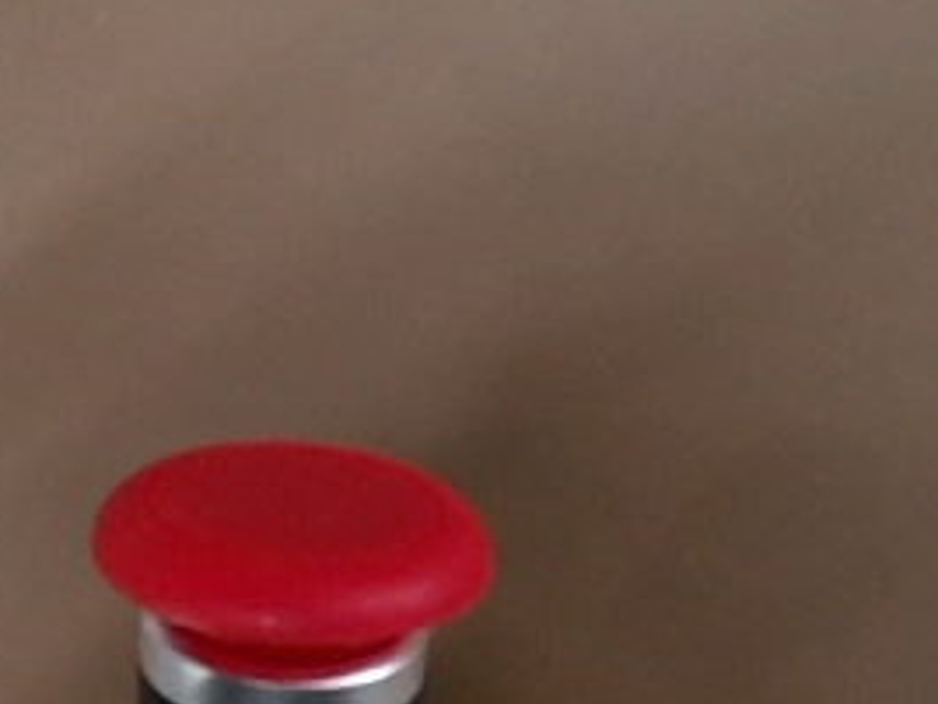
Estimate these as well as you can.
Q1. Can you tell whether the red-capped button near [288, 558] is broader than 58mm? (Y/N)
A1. N

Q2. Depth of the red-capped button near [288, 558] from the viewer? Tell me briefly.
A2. The depth of the red-capped button near [288, 558] is 12.8cm.

